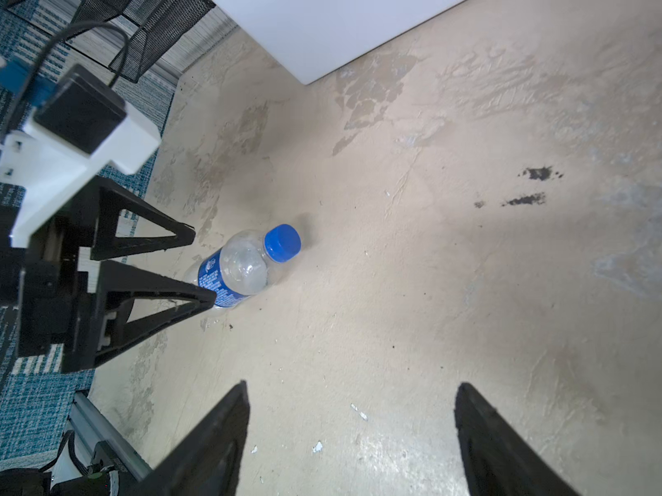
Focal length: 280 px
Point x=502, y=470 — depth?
About 64 mm
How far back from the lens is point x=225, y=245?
About 285 mm
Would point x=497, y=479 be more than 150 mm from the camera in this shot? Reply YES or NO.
NO
